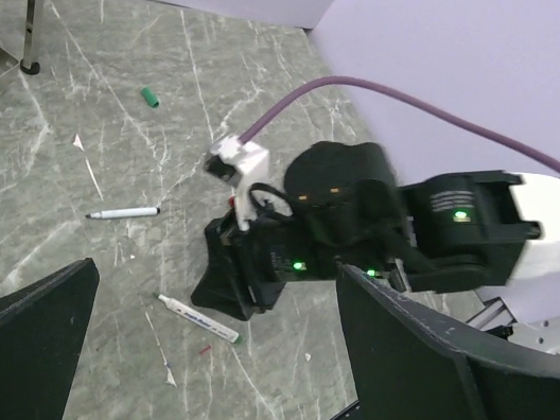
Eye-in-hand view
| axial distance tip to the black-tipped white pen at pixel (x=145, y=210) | 9.7 in |
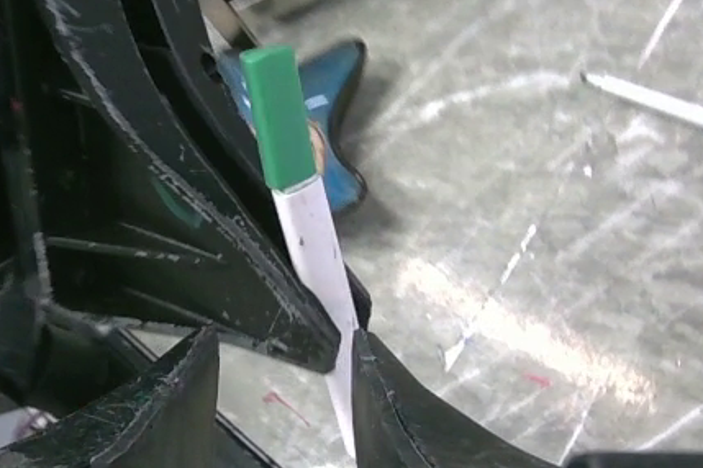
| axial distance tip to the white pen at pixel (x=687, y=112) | 8.7 in |
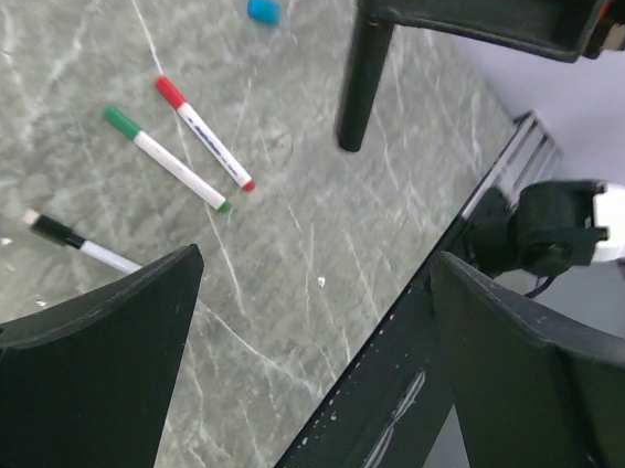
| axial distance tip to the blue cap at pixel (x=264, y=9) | 14.1 in |
